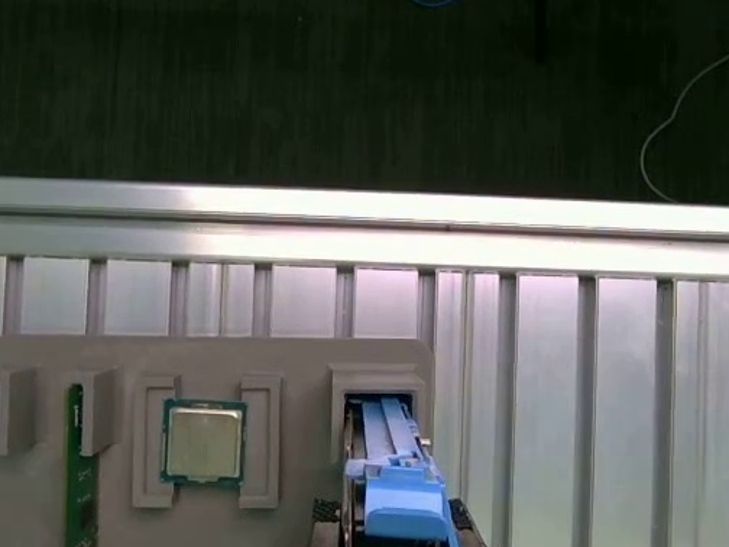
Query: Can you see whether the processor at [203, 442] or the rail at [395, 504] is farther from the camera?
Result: processor
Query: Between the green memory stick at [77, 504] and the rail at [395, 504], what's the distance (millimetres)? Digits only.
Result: 181
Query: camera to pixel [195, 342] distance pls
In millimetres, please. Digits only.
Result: 263
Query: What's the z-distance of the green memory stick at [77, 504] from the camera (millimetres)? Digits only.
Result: 242
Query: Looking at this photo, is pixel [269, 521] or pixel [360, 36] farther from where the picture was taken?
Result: pixel [360, 36]
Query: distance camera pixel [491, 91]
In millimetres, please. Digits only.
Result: 1117
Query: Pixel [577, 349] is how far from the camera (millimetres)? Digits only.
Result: 282
